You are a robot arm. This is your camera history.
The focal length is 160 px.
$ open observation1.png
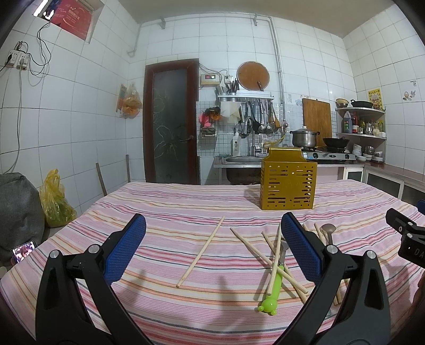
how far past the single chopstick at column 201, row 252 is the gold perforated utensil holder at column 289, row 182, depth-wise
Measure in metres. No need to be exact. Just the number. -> 0.14
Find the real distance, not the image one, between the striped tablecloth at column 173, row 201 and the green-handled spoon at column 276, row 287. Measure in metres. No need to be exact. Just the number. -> 0.37
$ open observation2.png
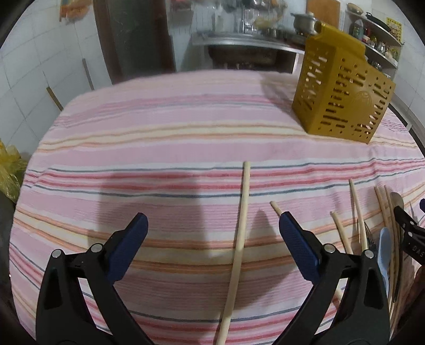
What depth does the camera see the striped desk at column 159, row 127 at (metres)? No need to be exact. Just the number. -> 0.19
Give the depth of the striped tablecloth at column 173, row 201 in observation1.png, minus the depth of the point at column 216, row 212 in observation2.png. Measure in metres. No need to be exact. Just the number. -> 0.33
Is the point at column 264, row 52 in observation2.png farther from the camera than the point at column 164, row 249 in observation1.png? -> Yes.
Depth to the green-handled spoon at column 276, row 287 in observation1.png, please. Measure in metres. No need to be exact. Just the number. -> 0.15
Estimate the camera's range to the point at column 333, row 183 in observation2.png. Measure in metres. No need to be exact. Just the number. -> 0.14
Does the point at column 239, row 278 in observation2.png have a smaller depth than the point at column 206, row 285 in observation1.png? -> Yes.
